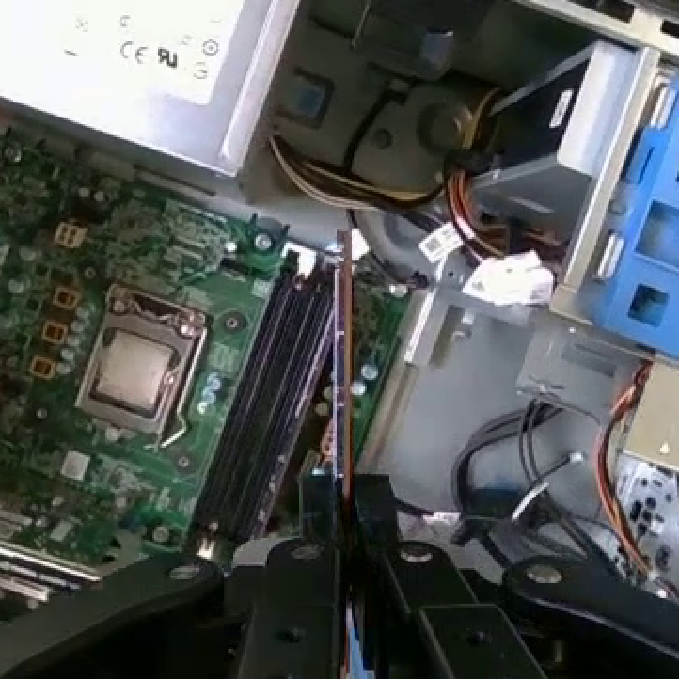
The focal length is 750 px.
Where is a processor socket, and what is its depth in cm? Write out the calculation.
Location: (136, 384)
Endpoints: (122, 427), (160, 299)
Span in the image = sqrt((160 - 122)^2 + (427 - 299)^2) = 134 px
True span: about 6.7 cm
Distance = focal length * true span / span in the image = 750 * 6.7 / 134 = 37.5 cm
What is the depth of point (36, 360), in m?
0.367
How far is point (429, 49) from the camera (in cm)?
23.3
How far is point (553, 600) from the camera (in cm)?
10.0
